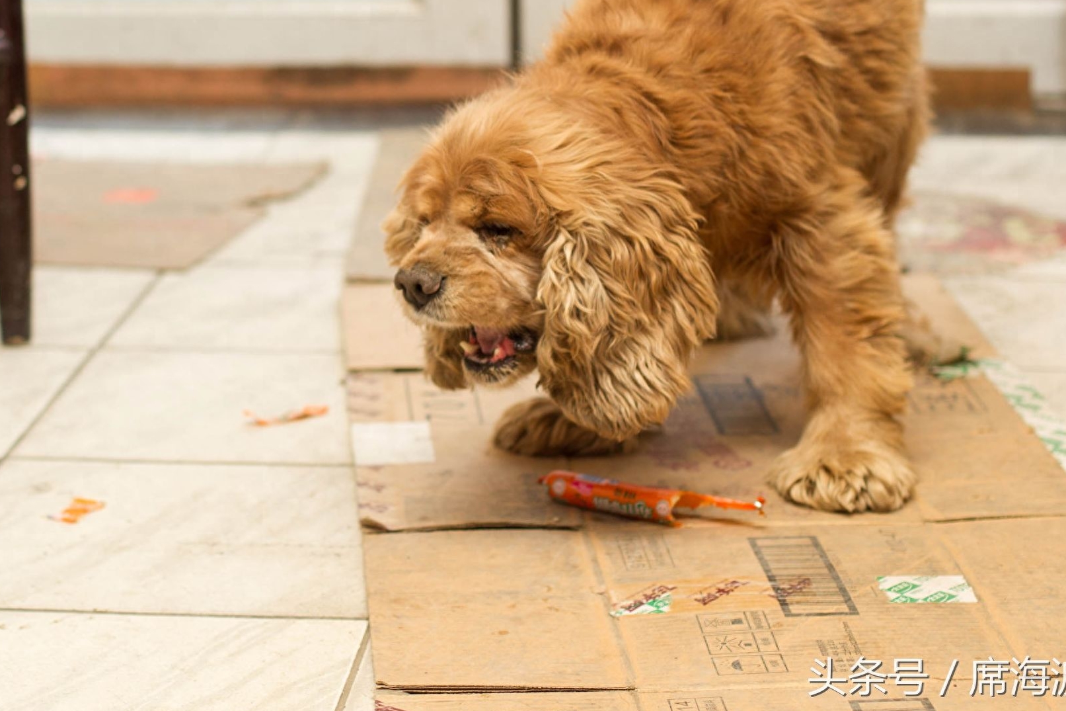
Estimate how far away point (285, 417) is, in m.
2.50
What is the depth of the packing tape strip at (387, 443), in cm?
236.1
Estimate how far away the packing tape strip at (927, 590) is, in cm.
190.1
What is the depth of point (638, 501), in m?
2.12
